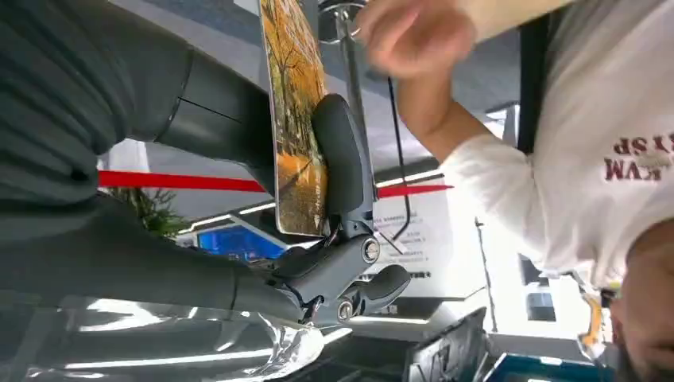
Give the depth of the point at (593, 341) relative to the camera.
Approximately 1.51 m
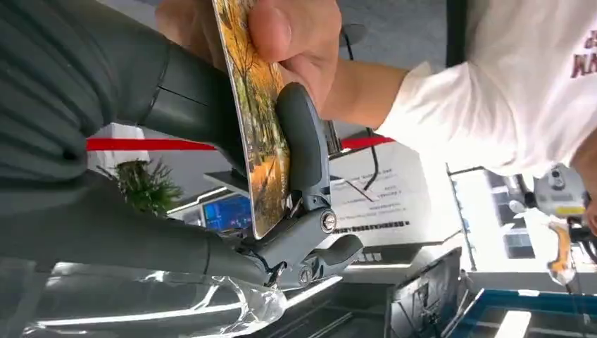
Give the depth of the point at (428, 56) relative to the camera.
Approximately 2.97 m
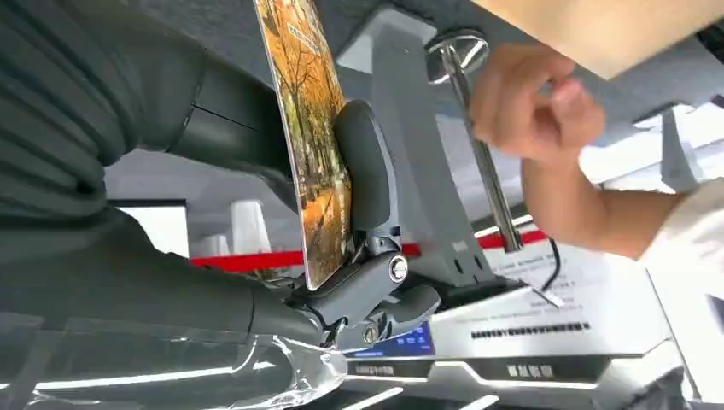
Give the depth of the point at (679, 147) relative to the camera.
Approximately 2.83 m
